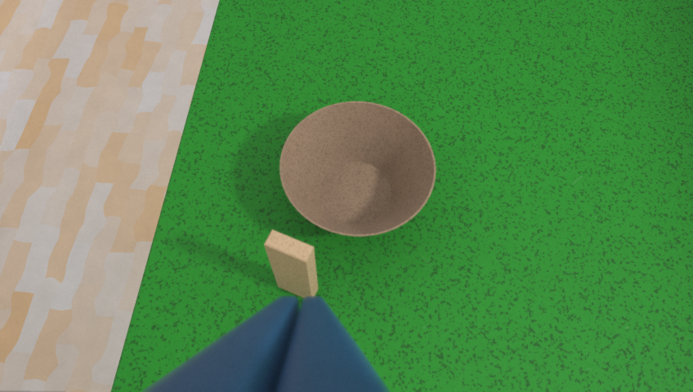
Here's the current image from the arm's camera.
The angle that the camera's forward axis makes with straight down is 27 deg.
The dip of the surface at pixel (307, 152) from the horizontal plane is 58 deg.
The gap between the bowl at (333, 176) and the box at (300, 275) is 2.7 cm.
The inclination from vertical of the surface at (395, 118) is 27 deg.
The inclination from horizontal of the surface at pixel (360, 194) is 0 deg.
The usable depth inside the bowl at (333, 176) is 4.3 cm.
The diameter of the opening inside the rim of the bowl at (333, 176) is 10.9 cm.
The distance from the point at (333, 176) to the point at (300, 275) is 11.3 cm.
